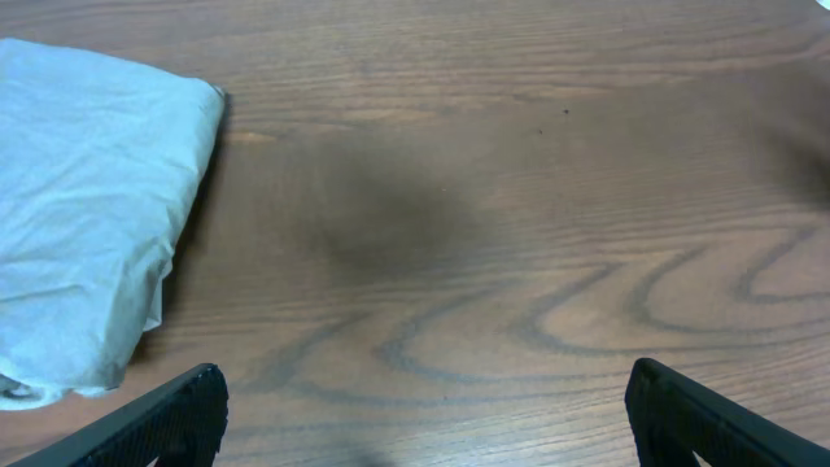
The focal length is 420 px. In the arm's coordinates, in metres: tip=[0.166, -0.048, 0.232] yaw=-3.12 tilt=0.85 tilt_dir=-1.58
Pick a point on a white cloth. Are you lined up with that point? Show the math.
White cloth: pixel (108, 121)
Going straight down, the gripper lands at: (403, 400)
Offset right in the image ~ -0.245 m
Offset up in the image ~ 0.205 m
Image right, in the arm's axes = (cos(yaw), sin(yaw)) = (cos(-3.12), sin(-3.12)) = (-1.000, -0.022)
Image up, in the arm's axes = (-sin(yaw), cos(yaw)) = (0.022, -1.000)
Move = offset right * image right + offset up * image up = -0.245 * (-1.000, -0.022) + 0.205 * (0.022, -1.000) = (0.250, -0.200) m
New position = tip + move = (0.166, -0.048) + (0.250, -0.200) = (0.416, -0.248) m
Length of the move = sqrt(0.250**2 + (-0.200)**2) = 0.320 m
Lined up (within 0.02 m)? 0.320 >= 0.02, so no
